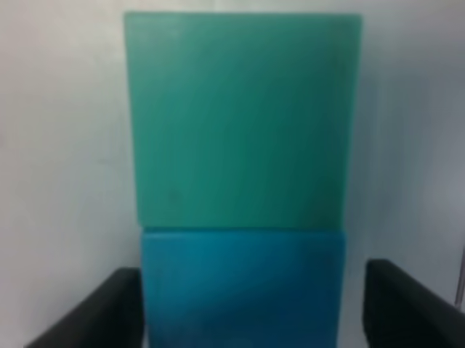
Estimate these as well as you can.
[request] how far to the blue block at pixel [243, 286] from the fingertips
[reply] approx 2.9 cm
